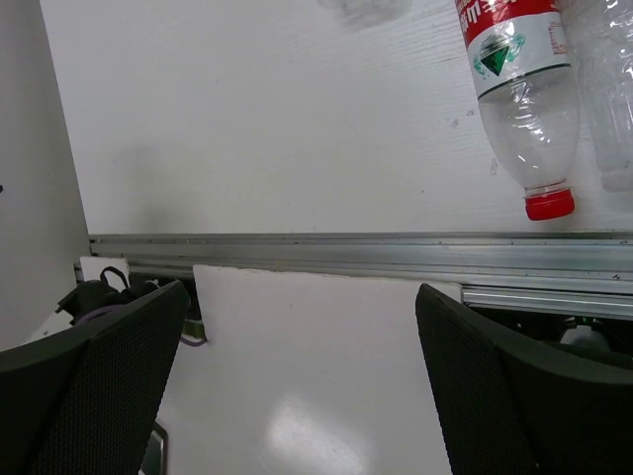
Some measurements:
What's the distance to the red-labelled bottle @ [516, 109] from the camera position?
[A] 28.6 cm [B] 61.7 cm [C] 6.1 cm [D] 13.2 cm
A
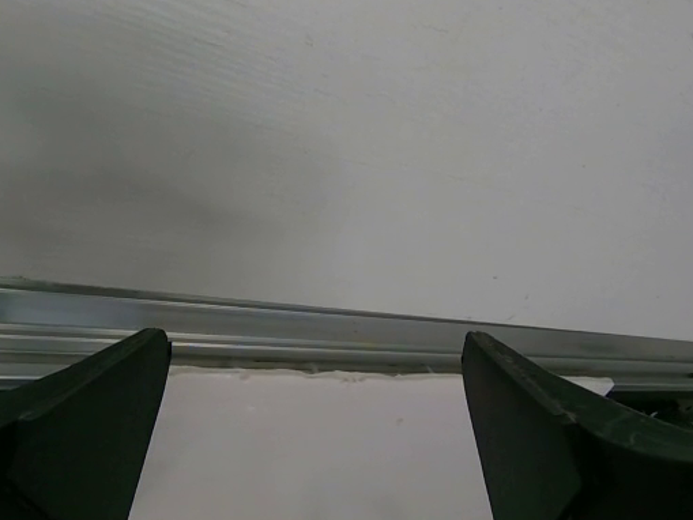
What's the distance to the aluminium rail @ [316, 338] from the camera position?
[A] 60.2 cm [B] 114.2 cm [C] 31.7 cm [D] 16.7 cm
C
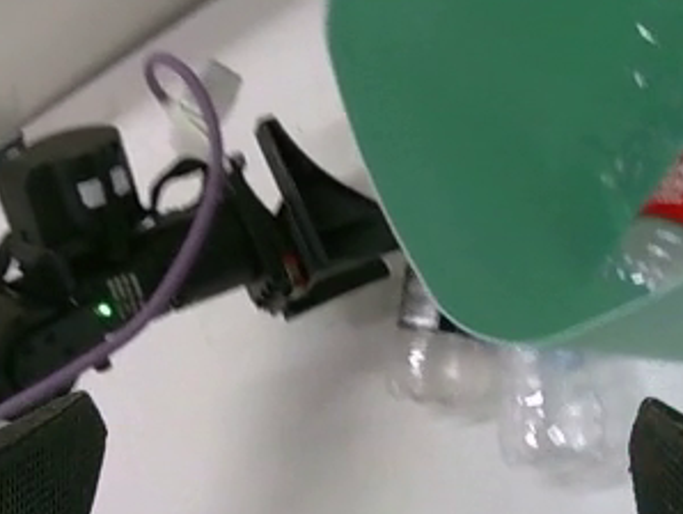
What's the distance to the bin @ [470, 47] from the camera position?
[A] 42.2 cm [B] 80.9 cm [C] 154.9 cm
A
